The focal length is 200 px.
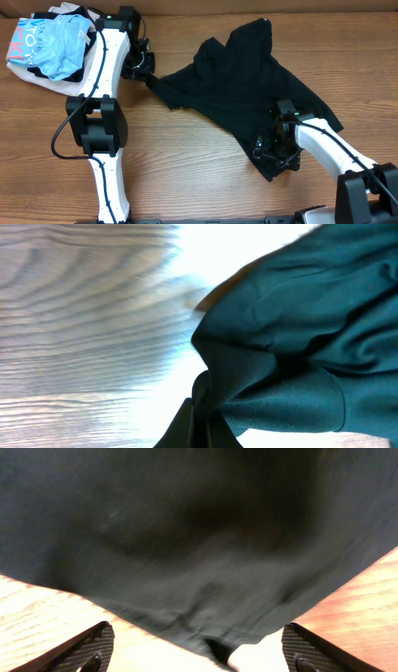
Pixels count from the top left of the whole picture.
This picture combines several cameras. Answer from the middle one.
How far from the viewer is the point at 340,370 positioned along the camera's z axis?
0.21 m

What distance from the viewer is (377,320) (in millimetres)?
189

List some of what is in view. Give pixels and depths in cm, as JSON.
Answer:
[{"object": "pinched cloth", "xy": [273, 379], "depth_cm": 19.3}]

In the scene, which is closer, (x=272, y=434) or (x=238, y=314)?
(x=238, y=314)

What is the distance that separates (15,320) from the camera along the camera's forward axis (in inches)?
5.80

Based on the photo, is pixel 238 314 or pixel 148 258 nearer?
pixel 148 258

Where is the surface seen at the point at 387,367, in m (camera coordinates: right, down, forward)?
(0.198, 0.033, 0.211)

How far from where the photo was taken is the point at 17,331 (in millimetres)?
151

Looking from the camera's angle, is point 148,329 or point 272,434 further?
point 272,434

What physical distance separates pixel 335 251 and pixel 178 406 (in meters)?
0.20

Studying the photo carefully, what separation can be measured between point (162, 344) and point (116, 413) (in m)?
0.09

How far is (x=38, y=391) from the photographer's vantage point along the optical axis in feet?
0.58

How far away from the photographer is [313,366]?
0.671ft

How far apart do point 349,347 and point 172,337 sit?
174 mm

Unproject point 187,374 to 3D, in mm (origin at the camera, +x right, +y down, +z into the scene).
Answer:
(-12, 36, 191)

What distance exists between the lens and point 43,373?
0.17m

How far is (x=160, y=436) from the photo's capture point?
0.735 feet

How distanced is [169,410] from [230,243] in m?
0.17
